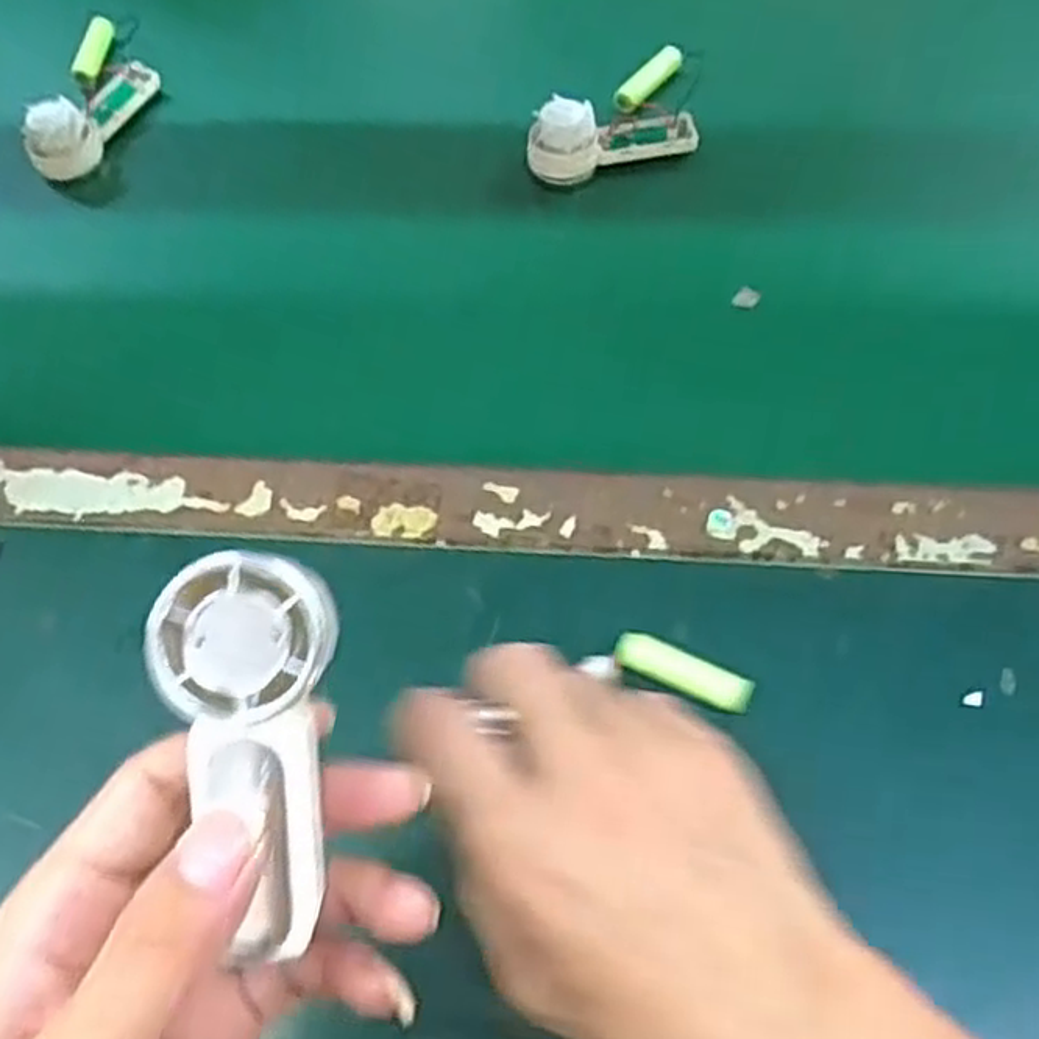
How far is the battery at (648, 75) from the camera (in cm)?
61.9
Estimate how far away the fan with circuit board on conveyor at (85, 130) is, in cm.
61.8
